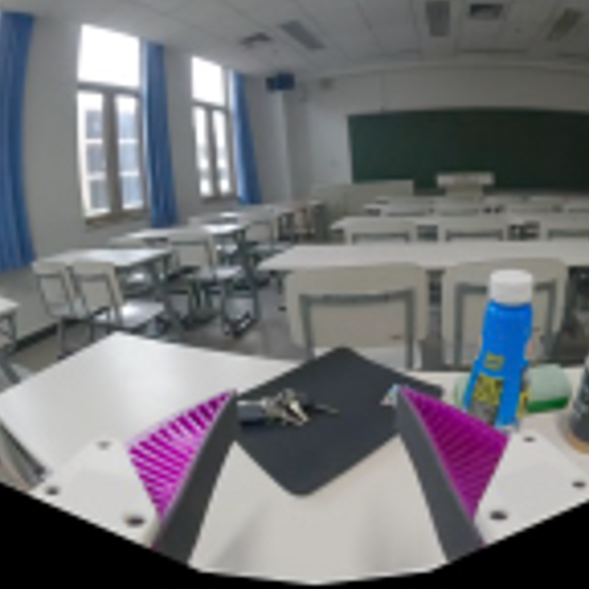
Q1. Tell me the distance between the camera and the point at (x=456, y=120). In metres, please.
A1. roughly 5.2 meters

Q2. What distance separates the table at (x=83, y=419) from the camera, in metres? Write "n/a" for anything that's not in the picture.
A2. roughly 0.5 meters

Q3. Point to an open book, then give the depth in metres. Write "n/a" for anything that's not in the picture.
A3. n/a

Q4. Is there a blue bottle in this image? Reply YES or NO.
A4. YES

